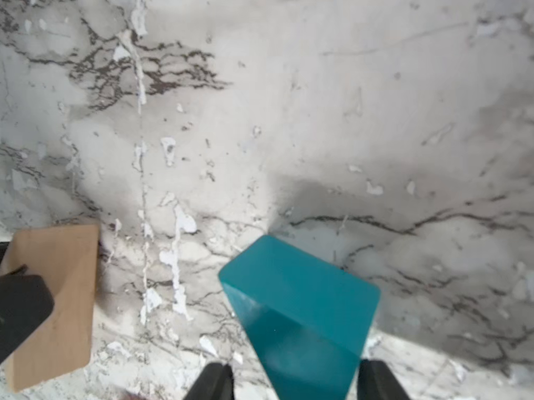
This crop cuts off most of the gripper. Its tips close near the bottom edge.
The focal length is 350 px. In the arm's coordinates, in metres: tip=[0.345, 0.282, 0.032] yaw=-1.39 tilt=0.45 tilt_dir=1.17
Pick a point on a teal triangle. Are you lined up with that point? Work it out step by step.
Teal triangle: at (296, 325)
Where the gripper would land: (287, 386)
Gap right in the picture ≈ 0.004 m
Gap up in the picture ≈ 0.021 m
Picture right, in the arm's axes = (cos(yaw), sin(yaw)) = (cos(-1.39), sin(-1.39)) = (0.180, -0.984)
Picture up, in the arm's axes = (-sin(yaw), cos(yaw)) = (0.984, 0.180)
Move = gap right × picture right + gap up × picture up = 0.004 × (0.180, -0.984) + 0.021 × (0.984, 0.180) = (0.021, 0.000) m
Goal = tip + move = (0.345, 0.282) + (0.021, 0.000) = (0.366, 0.282) m
Length of the move = √(0.021² + 0.000²) = 0.021 m
Lined up (within 0.02 m)? 0.021 ≥ 0.02, so no
